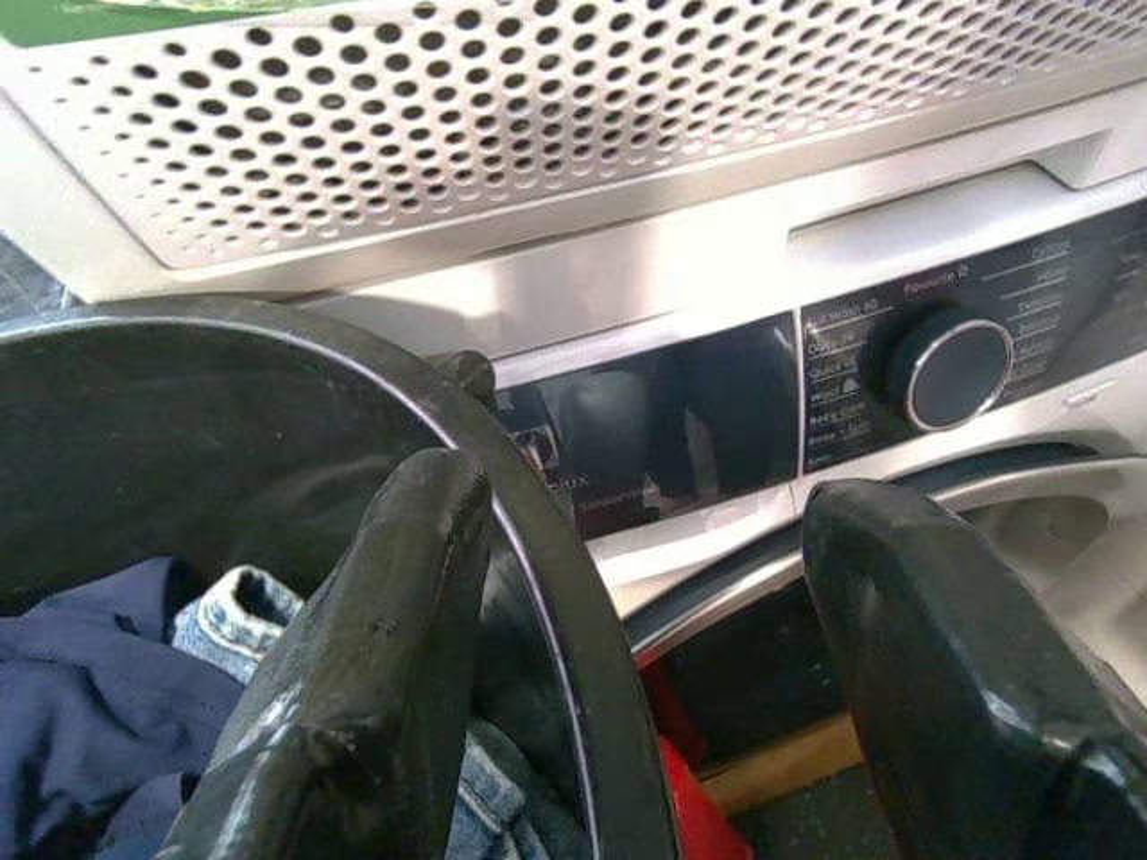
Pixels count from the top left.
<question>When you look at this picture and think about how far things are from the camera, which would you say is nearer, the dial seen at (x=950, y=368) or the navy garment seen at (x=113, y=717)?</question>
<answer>The navy garment is in front.</answer>
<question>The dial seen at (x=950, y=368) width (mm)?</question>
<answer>That'd be about 51 mm.</answer>
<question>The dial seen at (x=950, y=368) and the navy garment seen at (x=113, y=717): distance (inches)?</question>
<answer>roughly 12.4 in</answer>
